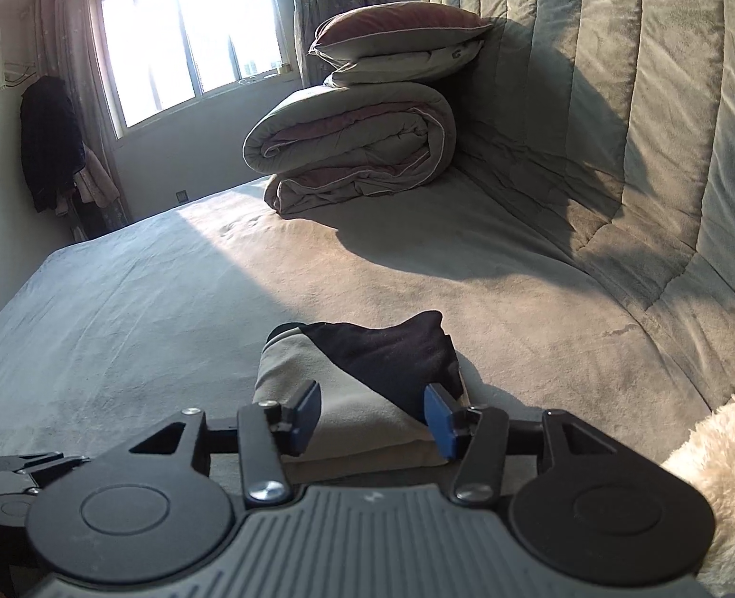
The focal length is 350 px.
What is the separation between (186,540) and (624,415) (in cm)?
32.1

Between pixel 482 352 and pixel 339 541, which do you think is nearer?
pixel 339 541

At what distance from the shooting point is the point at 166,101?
1.938m

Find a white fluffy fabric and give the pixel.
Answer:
(716, 464)

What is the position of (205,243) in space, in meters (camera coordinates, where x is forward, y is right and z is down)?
(0.809, -0.402, -0.139)

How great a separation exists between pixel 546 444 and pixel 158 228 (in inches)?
52.26

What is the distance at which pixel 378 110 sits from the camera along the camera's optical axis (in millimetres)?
732

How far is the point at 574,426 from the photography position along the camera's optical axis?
2.91 inches

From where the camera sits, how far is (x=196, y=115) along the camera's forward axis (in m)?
1.952

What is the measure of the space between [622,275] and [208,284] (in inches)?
25.93

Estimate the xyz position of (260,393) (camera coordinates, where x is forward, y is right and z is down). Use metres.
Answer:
(0.312, -0.100, 0.088)

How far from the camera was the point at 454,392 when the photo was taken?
0.782ft

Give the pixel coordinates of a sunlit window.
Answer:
[189,45]

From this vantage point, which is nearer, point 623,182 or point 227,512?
point 227,512

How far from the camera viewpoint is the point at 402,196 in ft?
2.529

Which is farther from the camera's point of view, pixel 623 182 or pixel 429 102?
pixel 429 102

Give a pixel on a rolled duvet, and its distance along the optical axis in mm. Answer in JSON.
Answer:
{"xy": [360, 150], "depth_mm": 786}

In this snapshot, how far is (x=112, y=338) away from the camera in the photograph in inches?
20.97

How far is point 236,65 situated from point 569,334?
2539mm

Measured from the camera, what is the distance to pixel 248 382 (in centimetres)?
38.2
